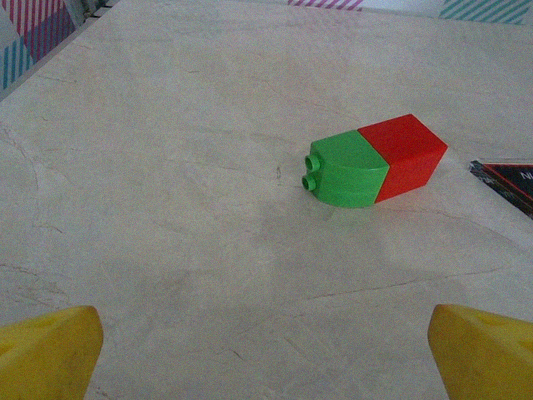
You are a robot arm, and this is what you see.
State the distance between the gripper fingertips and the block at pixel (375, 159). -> 11.0cm
